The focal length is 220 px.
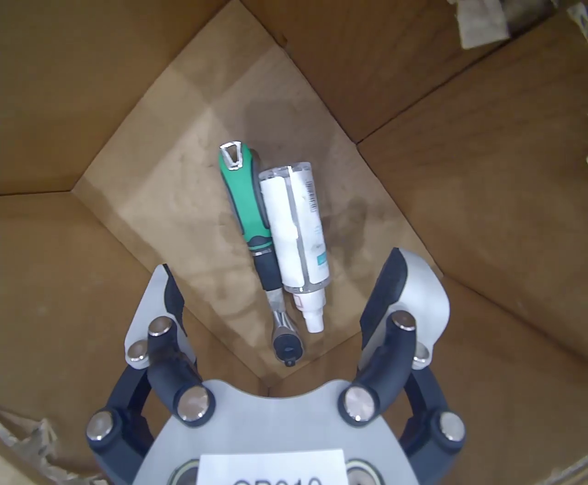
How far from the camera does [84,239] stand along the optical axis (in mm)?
186

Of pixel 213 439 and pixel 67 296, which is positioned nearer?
pixel 213 439

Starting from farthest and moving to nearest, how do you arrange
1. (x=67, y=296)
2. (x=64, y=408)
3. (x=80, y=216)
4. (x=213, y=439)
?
1. (x=80, y=216)
2. (x=67, y=296)
3. (x=64, y=408)
4. (x=213, y=439)

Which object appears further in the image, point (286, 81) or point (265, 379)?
point (265, 379)

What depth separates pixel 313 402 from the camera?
0.059 m

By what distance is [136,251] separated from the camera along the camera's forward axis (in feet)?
0.700

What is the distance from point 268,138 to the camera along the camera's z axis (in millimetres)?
183

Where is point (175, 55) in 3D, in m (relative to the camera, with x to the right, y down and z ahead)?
(-0.089, -0.148, 0.164)

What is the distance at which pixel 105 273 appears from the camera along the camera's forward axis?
0.185 m

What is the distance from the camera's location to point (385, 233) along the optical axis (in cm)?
19.9

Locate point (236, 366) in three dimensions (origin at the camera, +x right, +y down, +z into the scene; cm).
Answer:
(-5.4, 13.1, 23.5)

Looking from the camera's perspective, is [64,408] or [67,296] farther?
[67,296]

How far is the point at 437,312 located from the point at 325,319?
0.154 metres

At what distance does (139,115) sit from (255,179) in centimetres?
11.5

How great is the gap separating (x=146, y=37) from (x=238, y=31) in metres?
0.068

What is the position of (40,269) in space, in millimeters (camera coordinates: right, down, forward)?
(-171, 18, 144)

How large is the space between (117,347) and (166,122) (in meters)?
0.180

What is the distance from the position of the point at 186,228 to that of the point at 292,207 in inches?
4.25

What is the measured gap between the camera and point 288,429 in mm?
54

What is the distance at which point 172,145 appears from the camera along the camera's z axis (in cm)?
18.6

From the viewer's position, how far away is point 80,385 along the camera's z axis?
12.6cm

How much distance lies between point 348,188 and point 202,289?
0.555ft

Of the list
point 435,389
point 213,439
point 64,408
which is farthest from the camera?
point 64,408
